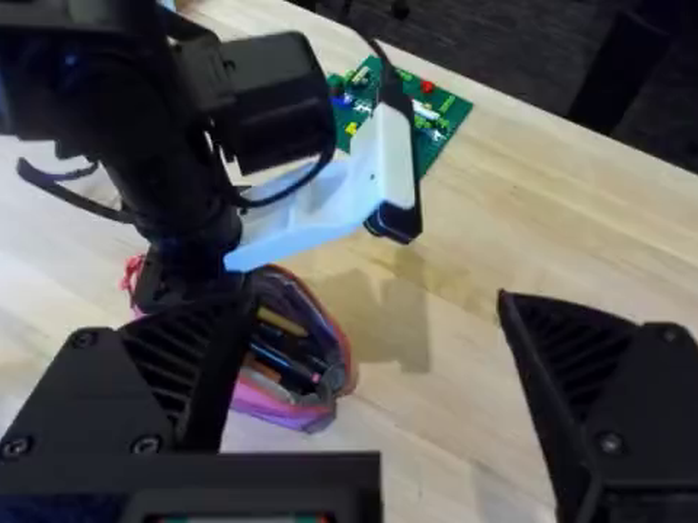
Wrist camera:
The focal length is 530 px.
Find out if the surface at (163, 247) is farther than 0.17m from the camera yes
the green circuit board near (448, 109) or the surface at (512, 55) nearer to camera green circuit board near (448, 109)
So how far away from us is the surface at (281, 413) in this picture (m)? 0.444
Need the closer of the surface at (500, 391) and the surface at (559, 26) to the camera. surface at (500, 391)
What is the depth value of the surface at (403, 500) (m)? 0.468
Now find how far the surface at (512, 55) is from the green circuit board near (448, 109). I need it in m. 1.549
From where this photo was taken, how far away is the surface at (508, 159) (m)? 0.647
